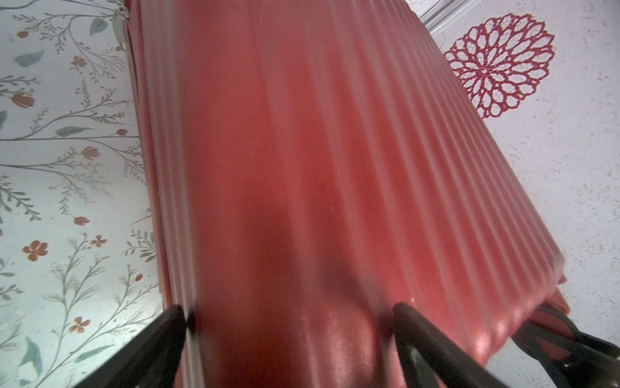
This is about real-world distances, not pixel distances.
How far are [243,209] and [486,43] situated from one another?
2.332 feet

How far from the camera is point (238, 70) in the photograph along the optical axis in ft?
0.326

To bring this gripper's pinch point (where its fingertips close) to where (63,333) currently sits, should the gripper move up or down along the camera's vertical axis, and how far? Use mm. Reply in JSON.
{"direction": "down", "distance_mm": 72}

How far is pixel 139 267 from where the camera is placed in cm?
24.5

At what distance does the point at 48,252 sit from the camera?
206 millimetres

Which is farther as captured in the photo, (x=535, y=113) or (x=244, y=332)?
(x=535, y=113)

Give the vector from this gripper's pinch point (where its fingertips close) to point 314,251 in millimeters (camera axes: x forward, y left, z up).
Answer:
(1, -8, 26)

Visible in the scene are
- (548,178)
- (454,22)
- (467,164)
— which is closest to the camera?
(467,164)

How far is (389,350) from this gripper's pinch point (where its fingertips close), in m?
0.047

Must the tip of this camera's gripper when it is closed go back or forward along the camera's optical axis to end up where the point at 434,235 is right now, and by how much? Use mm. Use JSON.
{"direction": "forward", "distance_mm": 33}

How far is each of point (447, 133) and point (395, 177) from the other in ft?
0.300

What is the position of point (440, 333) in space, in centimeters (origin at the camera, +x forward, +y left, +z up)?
(7.2, -4.9, -4.4)

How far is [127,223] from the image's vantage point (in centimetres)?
24.8

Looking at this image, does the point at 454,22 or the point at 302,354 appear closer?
the point at 302,354

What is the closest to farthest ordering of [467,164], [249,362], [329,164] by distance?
[249,362] → [329,164] → [467,164]

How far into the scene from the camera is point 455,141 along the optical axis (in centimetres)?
18.0

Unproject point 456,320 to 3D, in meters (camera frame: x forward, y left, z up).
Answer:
(0.124, -0.093, -0.069)

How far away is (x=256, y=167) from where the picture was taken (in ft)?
0.304

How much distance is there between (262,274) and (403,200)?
87 mm

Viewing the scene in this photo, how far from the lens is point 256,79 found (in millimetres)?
101

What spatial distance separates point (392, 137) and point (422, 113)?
0.054 meters

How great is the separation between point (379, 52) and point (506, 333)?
19.7 centimetres

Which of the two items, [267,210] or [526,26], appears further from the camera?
[526,26]

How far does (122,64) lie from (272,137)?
1.056 ft

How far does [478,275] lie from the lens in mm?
137

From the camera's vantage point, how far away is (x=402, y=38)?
0.645 feet

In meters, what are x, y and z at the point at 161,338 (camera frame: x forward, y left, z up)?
(0.077, 0.047, -0.048)
